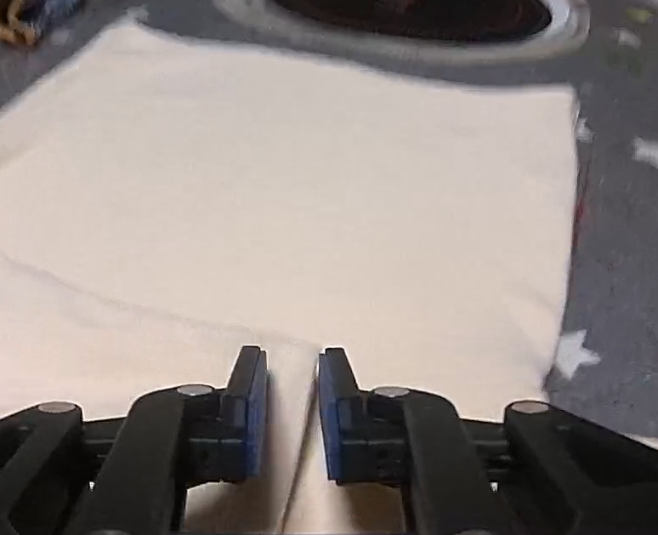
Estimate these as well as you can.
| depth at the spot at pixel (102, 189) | 257 mm |
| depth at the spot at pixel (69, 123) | 295 mm |
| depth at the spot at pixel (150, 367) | 182 mm |
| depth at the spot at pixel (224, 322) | 202 mm |
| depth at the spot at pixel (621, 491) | 65 mm |
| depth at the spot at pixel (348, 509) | 150 mm |
